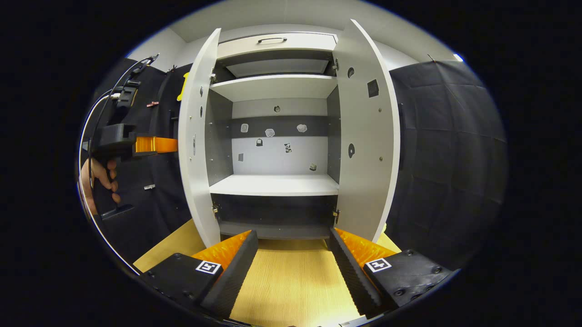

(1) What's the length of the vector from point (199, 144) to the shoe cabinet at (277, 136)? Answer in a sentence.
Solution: A string stretched from point (199, 144) to the shoe cabinet at (277, 136) would measure 39.4 cm.
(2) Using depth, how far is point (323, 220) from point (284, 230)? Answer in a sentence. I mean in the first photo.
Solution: The real-world distance between point (323, 220) and point (284, 230) is approximately 18.4 cm.
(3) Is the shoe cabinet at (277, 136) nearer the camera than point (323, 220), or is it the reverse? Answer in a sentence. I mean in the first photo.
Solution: Comparing how far the shoe cabinet at (277, 136) and point (323, 220) are from the camera, the nearer is point (323, 220).
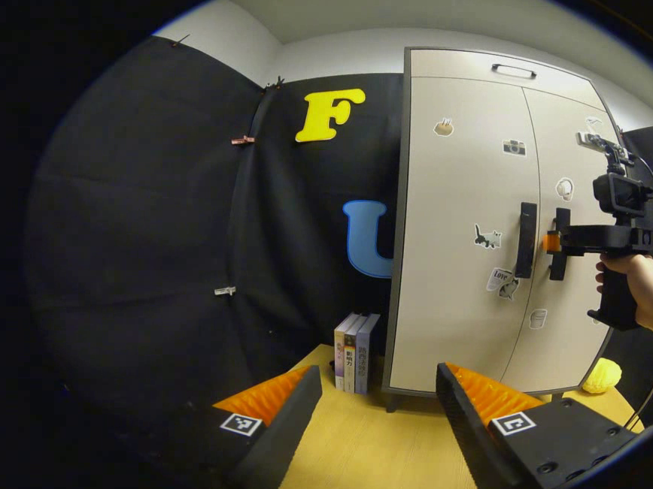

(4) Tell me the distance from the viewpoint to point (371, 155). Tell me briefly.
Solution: Point (371, 155) lies at roughly 85.1 cm from the camera.
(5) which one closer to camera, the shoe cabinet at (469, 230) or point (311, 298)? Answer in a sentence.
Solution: For the shoe cabinet at (469, 230) versus point (311, 298), closer to the camera is the shoe cabinet at (469, 230).
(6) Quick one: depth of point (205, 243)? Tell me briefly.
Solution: Point (205, 243) has a depth from the camera of 86.2 cm.
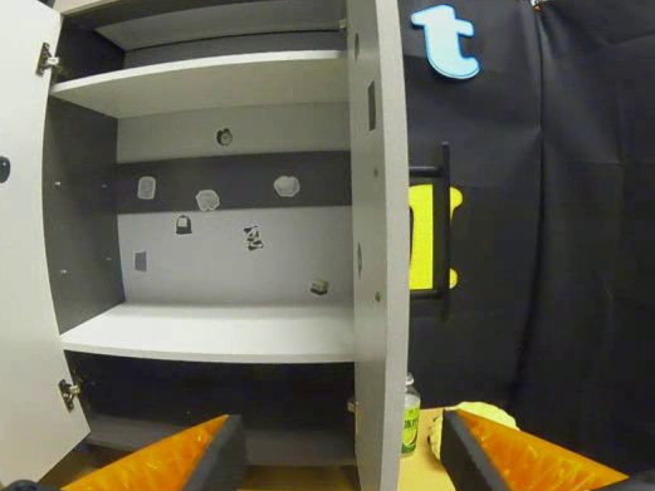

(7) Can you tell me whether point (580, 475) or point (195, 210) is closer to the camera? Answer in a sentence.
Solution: Looking at point (580, 475) and point (195, 210), what sits nearer the lens is point (580, 475).
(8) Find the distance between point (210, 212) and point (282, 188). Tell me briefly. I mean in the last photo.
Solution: Between point (210, 212) and point (282, 188), the distance is 15.1 cm.
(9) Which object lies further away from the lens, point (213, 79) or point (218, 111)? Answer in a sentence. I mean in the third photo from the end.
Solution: Of point (213, 79) and point (218, 111), the one sitting further away is point (218, 111).
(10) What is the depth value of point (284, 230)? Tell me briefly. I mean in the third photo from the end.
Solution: From the lens, point (284, 230) is about 54.5 cm away.
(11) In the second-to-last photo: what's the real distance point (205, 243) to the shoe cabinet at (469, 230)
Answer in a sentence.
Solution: A string stretched from point (205, 243) to the shoe cabinet at (469, 230) would measure 88.1 cm.
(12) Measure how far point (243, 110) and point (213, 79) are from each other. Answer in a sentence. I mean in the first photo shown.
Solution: Point (213, 79) lies at a distance from point (243, 110) of about 27.5 cm.
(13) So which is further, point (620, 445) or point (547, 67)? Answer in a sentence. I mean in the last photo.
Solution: Of point (620, 445) and point (547, 67), the one with the larger depth is point (547, 67).
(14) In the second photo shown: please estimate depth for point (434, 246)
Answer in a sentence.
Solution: By my estimate, point (434, 246) is 40.3 cm from the camera.
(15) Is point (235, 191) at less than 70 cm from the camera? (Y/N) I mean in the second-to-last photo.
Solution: N
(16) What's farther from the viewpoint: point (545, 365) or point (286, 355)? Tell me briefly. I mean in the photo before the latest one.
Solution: For point (545, 365) versus point (286, 355), the deeper object is point (286, 355).
